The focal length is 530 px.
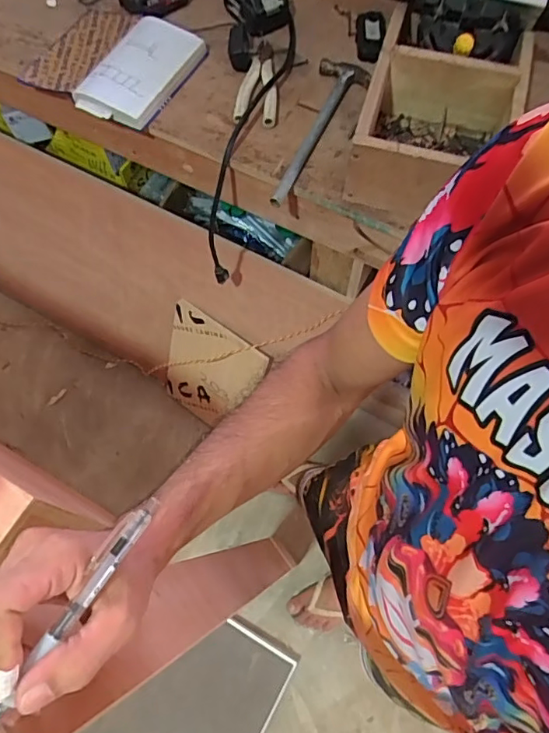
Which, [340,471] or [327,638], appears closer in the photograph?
[340,471]

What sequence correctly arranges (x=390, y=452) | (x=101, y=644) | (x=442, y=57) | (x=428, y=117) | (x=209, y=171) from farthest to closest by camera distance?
1. (x=209, y=171)
2. (x=428, y=117)
3. (x=442, y=57)
4. (x=390, y=452)
5. (x=101, y=644)

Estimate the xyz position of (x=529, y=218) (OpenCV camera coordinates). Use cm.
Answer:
(13.0, -7.5, 26.9)

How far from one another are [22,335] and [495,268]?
65.05 inches

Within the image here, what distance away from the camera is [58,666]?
281 millimetres

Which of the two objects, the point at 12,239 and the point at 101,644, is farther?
the point at 12,239

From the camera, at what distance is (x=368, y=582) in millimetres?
500

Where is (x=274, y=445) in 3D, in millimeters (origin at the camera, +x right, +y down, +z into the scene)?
(0, 66, 445)

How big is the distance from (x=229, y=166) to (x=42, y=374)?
103.6 centimetres

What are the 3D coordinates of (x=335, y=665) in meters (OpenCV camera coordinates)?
(0.151, 0.741, 1.310)

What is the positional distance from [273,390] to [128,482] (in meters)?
1.17

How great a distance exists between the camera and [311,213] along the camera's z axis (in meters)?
0.86

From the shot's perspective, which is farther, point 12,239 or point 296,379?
point 12,239

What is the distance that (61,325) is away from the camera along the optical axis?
1.64 meters

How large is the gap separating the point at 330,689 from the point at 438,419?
122.9cm

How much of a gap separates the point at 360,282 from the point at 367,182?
25.3 centimetres

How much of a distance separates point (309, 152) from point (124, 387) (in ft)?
3.29

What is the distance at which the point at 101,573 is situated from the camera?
1.013 ft

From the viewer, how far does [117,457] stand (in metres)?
1.52

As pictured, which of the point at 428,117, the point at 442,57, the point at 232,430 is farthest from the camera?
the point at 428,117

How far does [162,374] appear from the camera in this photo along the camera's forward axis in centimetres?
153.8

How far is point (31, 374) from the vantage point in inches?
63.58

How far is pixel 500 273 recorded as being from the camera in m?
0.28
